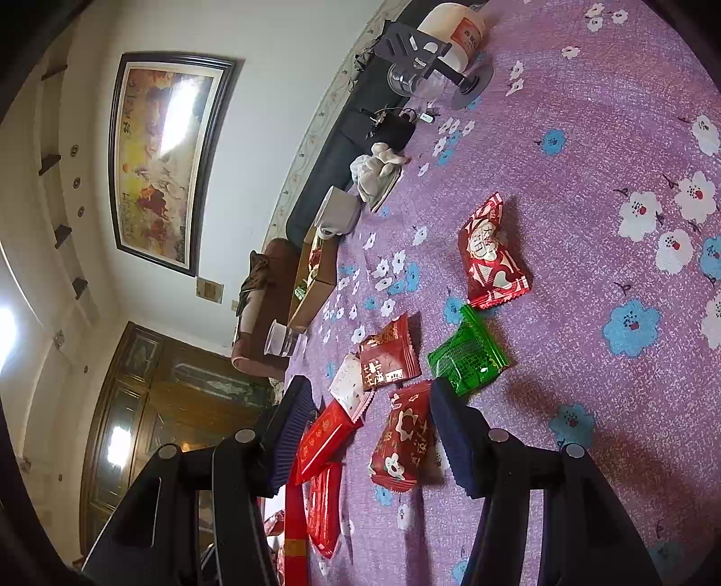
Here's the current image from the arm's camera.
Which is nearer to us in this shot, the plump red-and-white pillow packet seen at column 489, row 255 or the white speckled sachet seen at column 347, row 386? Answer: The plump red-and-white pillow packet is closest.
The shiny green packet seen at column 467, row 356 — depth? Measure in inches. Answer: Its depth is about 5.6 inches.
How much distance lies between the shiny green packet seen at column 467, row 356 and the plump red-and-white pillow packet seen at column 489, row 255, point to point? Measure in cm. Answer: Looks like 5.6 centimeters.
